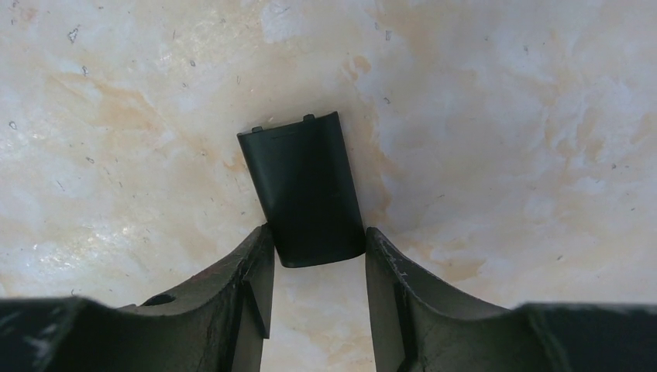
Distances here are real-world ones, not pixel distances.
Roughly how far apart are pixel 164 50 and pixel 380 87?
7.7cm

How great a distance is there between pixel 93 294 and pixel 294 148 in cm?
13.3

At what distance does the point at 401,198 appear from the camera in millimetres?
144

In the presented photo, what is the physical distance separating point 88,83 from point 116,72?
1.2 cm

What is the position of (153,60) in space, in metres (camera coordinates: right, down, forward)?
(-0.062, -0.045, 0.118)

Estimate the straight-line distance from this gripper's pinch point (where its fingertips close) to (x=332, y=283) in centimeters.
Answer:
3.2

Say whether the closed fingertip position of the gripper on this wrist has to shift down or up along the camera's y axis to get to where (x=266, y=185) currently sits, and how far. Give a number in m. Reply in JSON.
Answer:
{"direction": "up", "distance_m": 0.022}

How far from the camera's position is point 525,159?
0.14m

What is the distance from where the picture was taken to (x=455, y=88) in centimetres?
12.3

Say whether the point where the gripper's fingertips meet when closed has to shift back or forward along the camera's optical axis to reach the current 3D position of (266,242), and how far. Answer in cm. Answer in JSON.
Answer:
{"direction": "back", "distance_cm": 2.3}

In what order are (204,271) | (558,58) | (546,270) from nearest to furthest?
(204,271) → (558,58) → (546,270)

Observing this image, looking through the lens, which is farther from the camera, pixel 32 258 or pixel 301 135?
pixel 32 258

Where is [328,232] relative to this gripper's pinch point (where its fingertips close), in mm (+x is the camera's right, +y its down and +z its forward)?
(4, -2, -7)

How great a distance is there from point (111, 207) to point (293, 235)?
0.08m

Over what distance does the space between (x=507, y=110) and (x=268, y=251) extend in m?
0.11

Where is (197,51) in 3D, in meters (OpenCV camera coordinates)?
(-0.046, -0.048, 0.117)

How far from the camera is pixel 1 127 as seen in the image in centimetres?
12.8

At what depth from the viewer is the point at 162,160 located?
0.443 ft

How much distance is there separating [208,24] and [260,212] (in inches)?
2.96

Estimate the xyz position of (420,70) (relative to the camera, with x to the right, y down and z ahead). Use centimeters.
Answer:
(3.3, -4.2, 12.0)

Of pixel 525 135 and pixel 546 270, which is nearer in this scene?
pixel 525 135

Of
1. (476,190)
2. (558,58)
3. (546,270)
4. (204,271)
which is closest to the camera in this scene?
(204,271)

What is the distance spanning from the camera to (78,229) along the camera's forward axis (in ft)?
0.49

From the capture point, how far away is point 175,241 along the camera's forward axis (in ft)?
0.50

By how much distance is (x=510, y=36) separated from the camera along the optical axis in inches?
4.53

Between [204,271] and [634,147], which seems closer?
[204,271]

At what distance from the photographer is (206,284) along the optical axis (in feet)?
0.28
